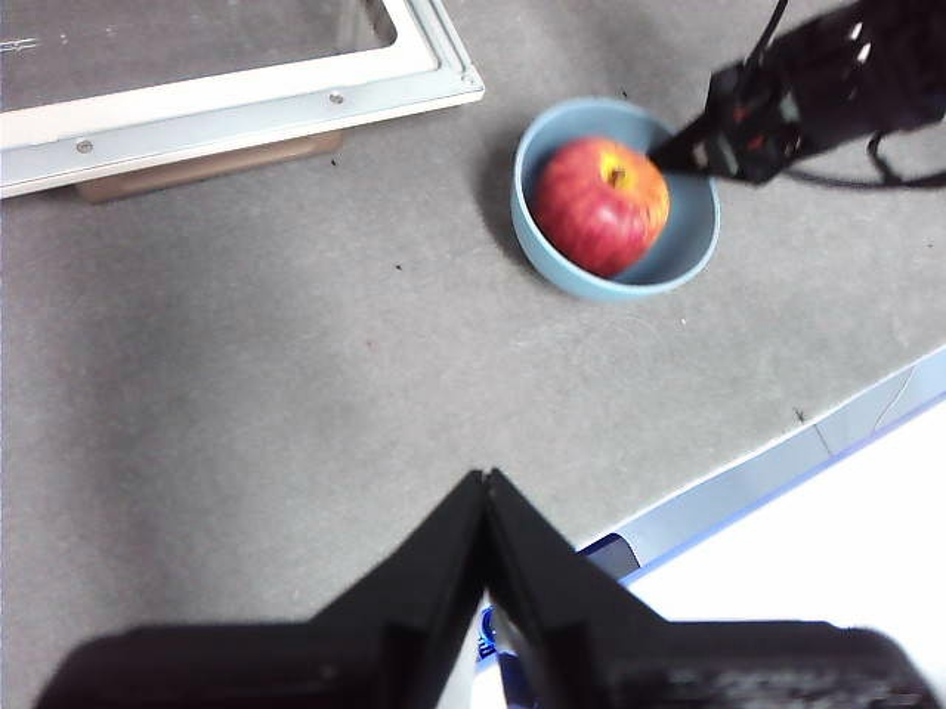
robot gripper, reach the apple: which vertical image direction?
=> up
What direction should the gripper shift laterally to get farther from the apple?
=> left
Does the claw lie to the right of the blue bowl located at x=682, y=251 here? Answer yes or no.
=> no
